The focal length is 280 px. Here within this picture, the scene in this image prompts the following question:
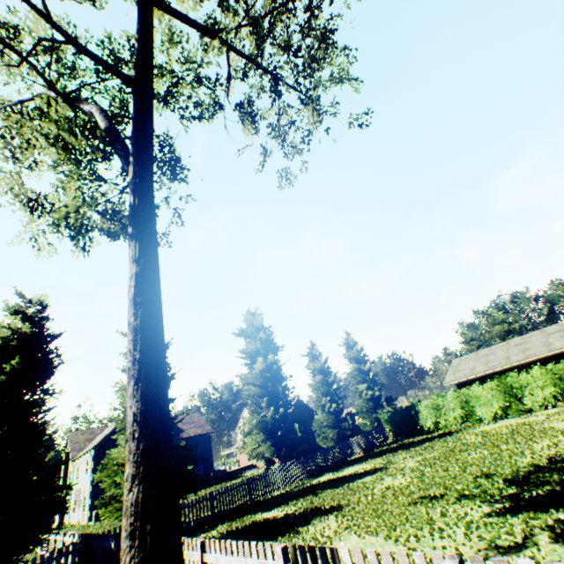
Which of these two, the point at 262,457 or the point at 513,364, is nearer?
the point at 262,457

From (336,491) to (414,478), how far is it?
3.75 m

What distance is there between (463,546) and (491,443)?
11.1 meters

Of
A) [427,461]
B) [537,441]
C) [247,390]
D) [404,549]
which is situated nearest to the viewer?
[404,549]

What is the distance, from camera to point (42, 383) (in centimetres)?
1344

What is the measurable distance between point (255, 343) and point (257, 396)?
172 inches

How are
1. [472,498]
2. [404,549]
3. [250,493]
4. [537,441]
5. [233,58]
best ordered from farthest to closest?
[250,493], [537,441], [233,58], [472,498], [404,549]

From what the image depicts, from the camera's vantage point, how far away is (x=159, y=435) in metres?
4.11

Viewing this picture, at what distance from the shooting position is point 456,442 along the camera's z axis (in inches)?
670

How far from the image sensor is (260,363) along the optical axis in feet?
75.6

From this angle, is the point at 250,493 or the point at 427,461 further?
the point at 250,493

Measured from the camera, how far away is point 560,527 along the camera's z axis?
5488 millimetres

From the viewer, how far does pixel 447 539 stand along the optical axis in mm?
6270

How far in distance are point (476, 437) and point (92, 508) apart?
3717cm

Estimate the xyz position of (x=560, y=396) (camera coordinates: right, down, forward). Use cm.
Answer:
(1913, 783, 1934)

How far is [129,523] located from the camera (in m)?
3.53

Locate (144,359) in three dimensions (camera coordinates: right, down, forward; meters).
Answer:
(-2.19, 1.23, 4.48)

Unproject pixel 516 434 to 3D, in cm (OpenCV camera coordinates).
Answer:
(1245, 806, 1495)

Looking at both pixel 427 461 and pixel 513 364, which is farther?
pixel 513 364

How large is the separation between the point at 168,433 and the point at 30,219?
11131mm

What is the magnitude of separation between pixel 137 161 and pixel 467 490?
12.7 meters

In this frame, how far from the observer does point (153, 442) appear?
401 cm

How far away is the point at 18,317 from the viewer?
42.3 ft
